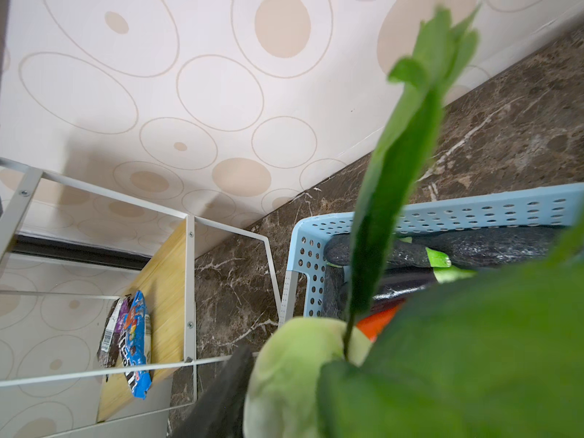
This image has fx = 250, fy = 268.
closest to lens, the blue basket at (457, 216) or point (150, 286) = blue basket at (457, 216)
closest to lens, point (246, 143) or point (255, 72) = point (255, 72)
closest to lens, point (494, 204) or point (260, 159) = point (494, 204)
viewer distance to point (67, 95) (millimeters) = 316
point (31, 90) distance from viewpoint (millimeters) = 308
